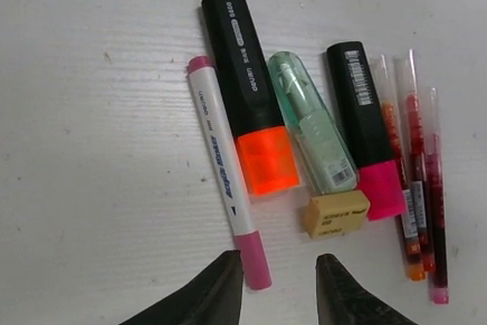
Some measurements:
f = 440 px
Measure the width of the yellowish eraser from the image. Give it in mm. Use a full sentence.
The real-world width of the yellowish eraser is close to 23 millimetres.
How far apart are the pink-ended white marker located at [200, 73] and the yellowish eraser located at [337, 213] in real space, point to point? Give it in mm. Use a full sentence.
The 3D distance between the pink-ended white marker located at [200, 73] and the yellowish eraser located at [337, 213] comes to 100 millimetres.
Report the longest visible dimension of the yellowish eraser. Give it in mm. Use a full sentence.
In real life, the yellowish eraser is about 37 millimetres long.
